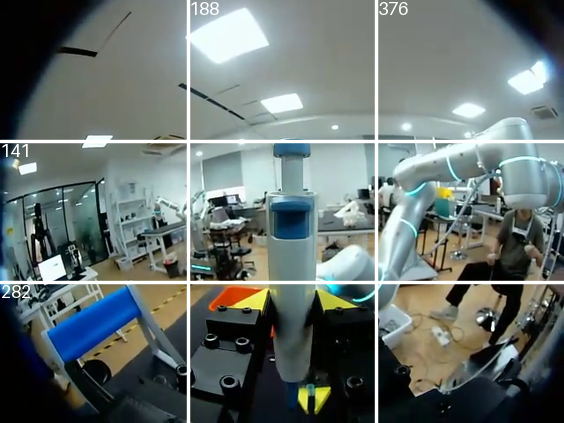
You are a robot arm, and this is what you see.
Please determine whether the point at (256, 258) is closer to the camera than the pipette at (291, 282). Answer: Nope.
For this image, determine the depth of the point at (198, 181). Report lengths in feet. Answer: ~19.2 ft.
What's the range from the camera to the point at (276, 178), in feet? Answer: ~17.6 ft.
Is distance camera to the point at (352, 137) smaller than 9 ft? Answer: Nope.
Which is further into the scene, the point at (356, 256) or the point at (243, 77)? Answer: The point at (243, 77).
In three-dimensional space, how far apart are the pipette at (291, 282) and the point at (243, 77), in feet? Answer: ~8.2 ft.
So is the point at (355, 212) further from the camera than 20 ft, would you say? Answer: Nope.
